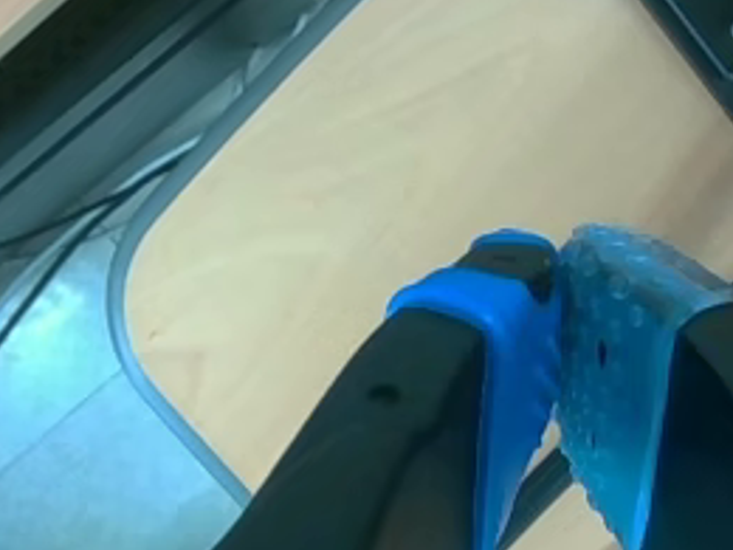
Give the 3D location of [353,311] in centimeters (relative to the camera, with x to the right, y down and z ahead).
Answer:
(-0.4, 1.4, 42.9)

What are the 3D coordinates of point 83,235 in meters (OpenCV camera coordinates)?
(-0.284, -0.041, 1.146)

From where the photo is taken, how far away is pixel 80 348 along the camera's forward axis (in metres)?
1.175

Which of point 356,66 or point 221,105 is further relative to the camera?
point 221,105

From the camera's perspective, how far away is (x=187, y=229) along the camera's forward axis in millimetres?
425

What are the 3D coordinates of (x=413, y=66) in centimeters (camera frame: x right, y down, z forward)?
(1.8, -7.8, 41.1)

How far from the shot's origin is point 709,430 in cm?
9.7

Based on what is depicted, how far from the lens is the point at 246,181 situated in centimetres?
42.1

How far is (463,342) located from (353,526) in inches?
1.15

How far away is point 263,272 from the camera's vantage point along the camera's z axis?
0.427 m

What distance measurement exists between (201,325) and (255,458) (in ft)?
0.184

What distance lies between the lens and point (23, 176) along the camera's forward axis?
0.668m

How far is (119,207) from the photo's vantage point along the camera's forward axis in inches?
44.70

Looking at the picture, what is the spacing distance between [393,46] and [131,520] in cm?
90.4

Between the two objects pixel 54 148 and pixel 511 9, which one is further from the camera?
pixel 54 148

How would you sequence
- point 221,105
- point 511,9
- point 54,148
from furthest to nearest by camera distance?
point 221,105, point 54,148, point 511,9

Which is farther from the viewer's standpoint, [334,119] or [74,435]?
[74,435]

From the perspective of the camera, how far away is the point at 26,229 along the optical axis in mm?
841

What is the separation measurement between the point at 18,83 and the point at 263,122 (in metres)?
0.213

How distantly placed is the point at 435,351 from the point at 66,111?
53.6 cm

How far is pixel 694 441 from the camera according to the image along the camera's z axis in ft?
0.329

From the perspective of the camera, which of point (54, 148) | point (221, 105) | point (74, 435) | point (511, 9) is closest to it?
point (511, 9)

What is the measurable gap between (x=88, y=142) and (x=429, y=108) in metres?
0.380
